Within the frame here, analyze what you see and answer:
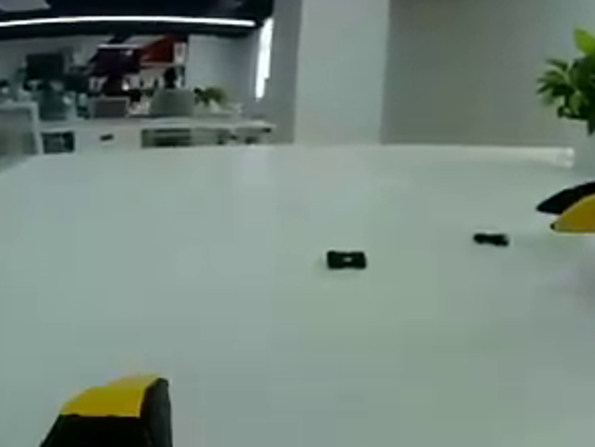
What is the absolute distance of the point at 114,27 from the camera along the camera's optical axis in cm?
507.8

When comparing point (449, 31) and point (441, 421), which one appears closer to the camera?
point (441, 421)

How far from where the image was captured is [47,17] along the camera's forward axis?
4.675 meters

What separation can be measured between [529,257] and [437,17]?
3897 mm

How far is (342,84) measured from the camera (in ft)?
10.438

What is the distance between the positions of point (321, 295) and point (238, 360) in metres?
0.088

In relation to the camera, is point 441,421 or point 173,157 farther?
point 173,157

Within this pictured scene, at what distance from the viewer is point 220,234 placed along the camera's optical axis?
39.6 cm

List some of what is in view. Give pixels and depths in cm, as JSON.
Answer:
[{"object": "white table", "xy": [327, 362], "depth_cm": 20.3}]

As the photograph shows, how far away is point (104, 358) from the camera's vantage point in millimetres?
195

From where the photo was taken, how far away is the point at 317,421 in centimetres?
16.1

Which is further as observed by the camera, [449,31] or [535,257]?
[449,31]

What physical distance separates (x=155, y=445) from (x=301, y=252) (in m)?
0.273

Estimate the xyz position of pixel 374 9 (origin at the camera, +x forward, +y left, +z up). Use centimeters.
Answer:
(310.5, -56.8, 171.3)

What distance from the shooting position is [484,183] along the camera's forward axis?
675mm

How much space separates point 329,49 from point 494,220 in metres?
2.948

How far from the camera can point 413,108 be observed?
398.5 centimetres

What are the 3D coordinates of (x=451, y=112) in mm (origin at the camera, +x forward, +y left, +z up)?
(3486, -1331, 963)
